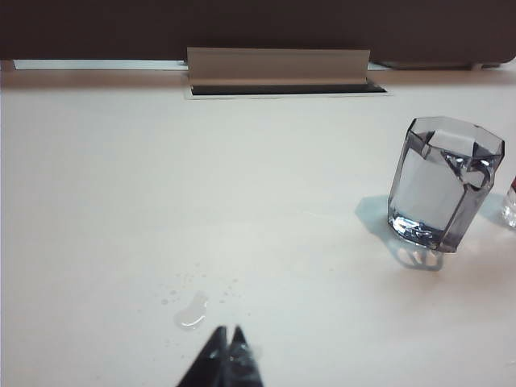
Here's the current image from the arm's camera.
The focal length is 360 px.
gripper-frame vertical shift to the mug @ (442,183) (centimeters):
down by 5.7
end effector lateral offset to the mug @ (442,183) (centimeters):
right by 15.1
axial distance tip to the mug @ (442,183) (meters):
0.202
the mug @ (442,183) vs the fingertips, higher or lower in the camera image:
higher
